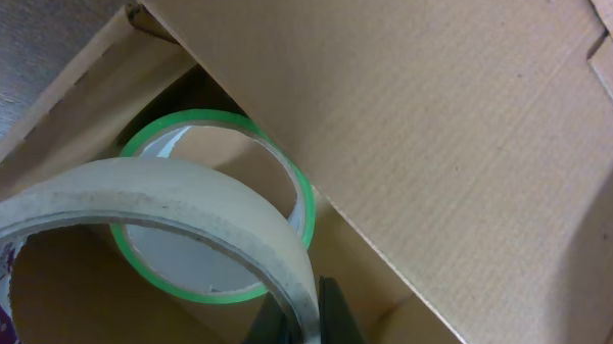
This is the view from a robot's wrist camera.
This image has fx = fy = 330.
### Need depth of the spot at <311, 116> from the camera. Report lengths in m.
Estimated at 0.092 m.

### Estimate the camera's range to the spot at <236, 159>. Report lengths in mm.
188 mm, roughly.

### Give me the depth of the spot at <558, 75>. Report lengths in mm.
Roughly 117 mm from the viewpoint.

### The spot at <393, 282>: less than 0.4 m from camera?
Yes

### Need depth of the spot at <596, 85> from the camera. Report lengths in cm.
I'd say 12.3 cm.

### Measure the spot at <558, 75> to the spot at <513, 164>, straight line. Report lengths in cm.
I get 3.8 cm.

